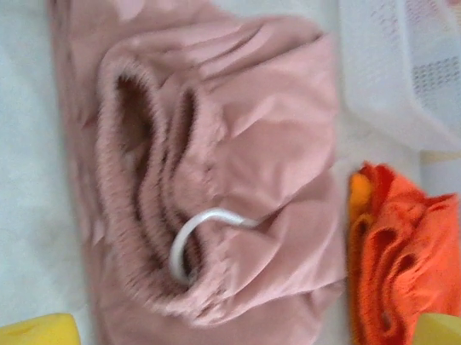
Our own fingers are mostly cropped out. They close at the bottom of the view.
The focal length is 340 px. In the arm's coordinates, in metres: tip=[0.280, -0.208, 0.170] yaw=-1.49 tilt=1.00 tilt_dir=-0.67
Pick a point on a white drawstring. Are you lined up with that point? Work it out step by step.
White drawstring: pixel (216, 213)
Where the gripper would land if it went straight down: (55, 304)
Error right in the picture ~ 0.071 m
Error up in the picture ~ 0.055 m
Picture right, in the arm's axes = (cos(yaw), sin(yaw)) = (cos(-1.49), sin(-1.49)) = (0.081, -0.997)
Picture up, in the arm's axes = (-sin(yaw), cos(yaw)) = (0.997, 0.081)
Move = error right * picture right + error up * picture up = 0.071 * (0.081, -0.997) + 0.055 * (0.997, 0.081) = (0.061, -0.066) m
New position = tip + move = (0.280, -0.208) + (0.061, -0.066) = (0.341, -0.274) m
Length of the move = sqrt(0.061**2 + (-0.066)**2) = 0.090 m
Lined up (within 0.02 m)? 0.090 >= 0.02, so no
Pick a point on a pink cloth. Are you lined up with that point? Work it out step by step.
Pink cloth: pixel (198, 108)
Where the gripper would land if it went straight down: (55, 304)
Error right in the picture ~ 0.053 m
Error up in the picture ~ 0.122 m
Picture right, in the arm's axes = (cos(yaw), sin(yaw)) = (cos(-1.49), sin(-1.49)) = (0.081, -0.997)
Picture up, in the arm's axes = (-sin(yaw), cos(yaw)) = (0.997, 0.081)
Move = error right * picture right + error up * picture up = 0.053 * (0.081, -0.997) + 0.122 * (0.997, 0.081) = (0.126, -0.043) m
New position = tip + move = (0.280, -0.208) + (0.126, -0.043) = (0.406, -0.251) m
Length of the move = sqrt(0.126**2 + (-0.043)**2) = 0.133 m
Lined up (within 0.02 m)? 0.133 >= 0.02, so no
